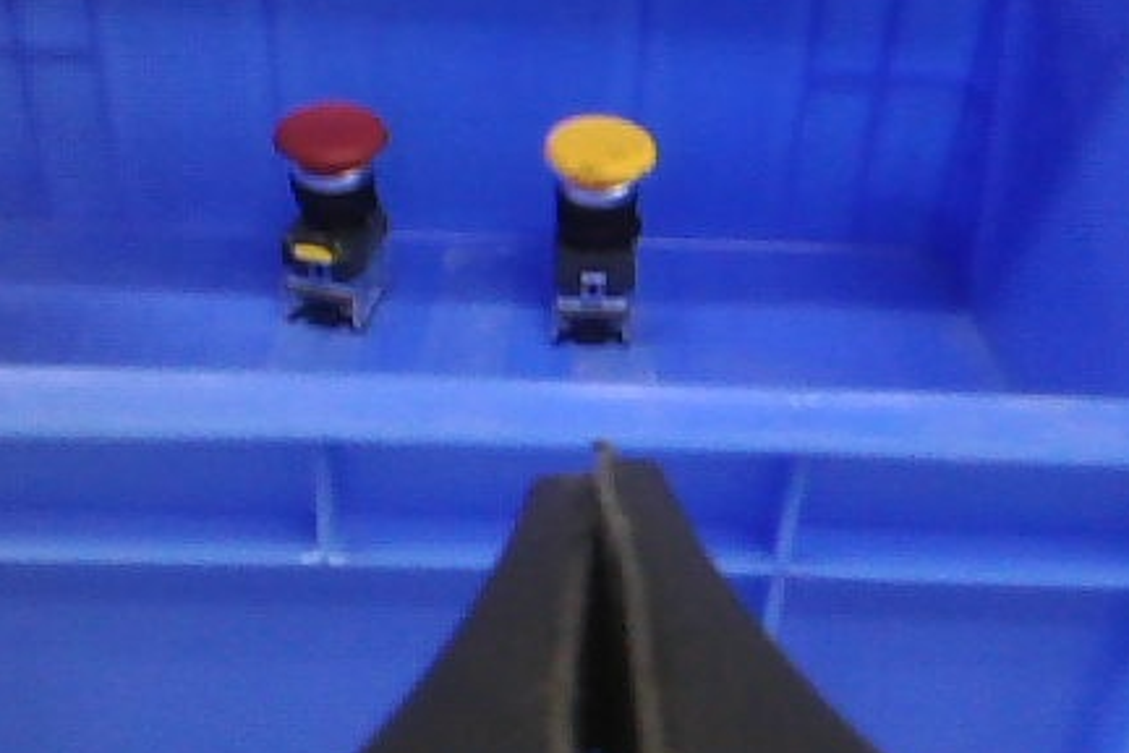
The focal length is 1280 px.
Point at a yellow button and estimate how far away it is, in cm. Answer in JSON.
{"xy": [594, 150], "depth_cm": 42.4}
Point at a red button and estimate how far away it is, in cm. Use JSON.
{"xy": [333, 137], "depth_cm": 42.5}
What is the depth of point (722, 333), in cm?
45.7
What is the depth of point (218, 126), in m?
0.477
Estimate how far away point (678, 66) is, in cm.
46.7
